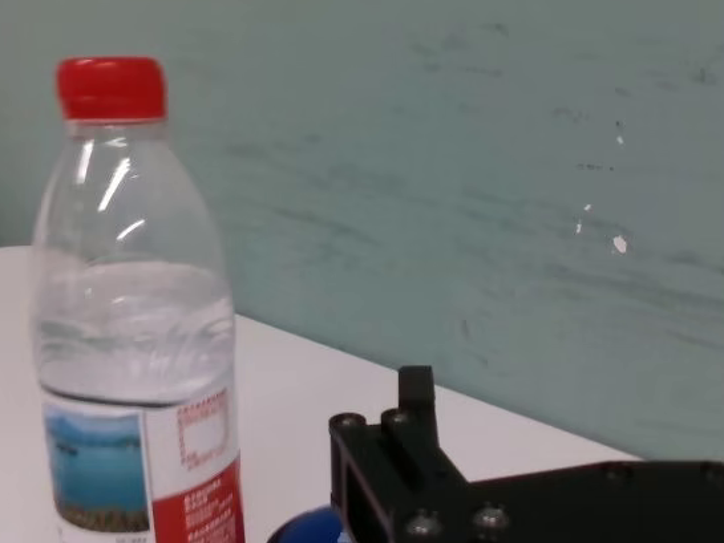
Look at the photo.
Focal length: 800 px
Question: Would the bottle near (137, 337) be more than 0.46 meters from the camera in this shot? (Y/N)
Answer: N

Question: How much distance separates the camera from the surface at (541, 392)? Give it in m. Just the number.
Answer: 0.511

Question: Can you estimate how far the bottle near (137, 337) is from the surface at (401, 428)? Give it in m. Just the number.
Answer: 0.131

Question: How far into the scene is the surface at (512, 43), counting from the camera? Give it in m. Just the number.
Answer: 0.473

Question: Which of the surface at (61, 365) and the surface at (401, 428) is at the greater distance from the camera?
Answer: surface at (61, 365)

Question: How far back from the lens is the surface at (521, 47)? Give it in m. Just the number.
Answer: 0.469

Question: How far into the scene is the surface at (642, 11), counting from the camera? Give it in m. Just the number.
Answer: 0.415

